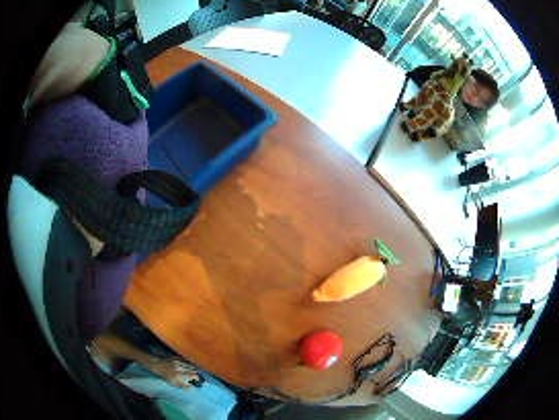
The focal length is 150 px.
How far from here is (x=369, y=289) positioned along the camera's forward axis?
300 millimetres

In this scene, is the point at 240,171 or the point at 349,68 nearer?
the point at 240,171

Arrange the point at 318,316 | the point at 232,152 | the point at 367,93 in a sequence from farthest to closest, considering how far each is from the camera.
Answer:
the point at 367,93 → the point at 318,316 → the point at 232,152

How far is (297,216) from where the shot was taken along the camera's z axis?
297 millimetres

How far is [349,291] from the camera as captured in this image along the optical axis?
0.796ft

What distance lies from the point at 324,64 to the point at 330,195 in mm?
501

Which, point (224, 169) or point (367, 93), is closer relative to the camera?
point (224, 169)

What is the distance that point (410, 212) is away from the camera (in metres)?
0.346

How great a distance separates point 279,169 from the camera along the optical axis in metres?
0.304

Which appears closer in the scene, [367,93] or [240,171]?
[240,171]

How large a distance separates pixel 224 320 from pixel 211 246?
144 millimetres

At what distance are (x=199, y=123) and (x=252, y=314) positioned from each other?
1.301 ft

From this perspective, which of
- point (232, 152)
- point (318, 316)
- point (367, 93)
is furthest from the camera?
point (367, 93)

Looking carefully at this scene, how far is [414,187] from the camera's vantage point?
1.152 feet

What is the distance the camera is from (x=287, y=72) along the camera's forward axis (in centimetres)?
35.5

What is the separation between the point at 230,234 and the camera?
0.272 m

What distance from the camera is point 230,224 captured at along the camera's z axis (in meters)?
0.274

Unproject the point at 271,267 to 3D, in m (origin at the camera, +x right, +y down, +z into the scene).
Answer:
(-0.015, 0.105, 0.276)

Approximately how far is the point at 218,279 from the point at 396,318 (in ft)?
1.517

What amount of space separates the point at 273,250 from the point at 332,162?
229 mm

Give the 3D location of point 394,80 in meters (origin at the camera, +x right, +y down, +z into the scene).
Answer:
(0.562, -0.625, 0.472)

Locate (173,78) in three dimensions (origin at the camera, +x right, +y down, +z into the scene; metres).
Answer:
(-0.201, -0.236, 0.185)

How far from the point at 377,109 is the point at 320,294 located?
1.878 ft
